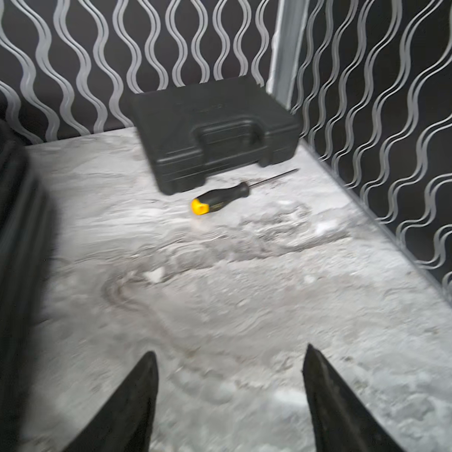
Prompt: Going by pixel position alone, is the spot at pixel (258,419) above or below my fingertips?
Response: below

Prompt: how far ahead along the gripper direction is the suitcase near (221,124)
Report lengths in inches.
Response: roughly 14 inches

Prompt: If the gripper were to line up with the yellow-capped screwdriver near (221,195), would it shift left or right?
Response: left

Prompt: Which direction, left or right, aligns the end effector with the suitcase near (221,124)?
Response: left

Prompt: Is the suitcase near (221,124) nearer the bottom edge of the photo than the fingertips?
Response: no

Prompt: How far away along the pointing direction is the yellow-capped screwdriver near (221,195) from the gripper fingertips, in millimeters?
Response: roughly 262 millimeters

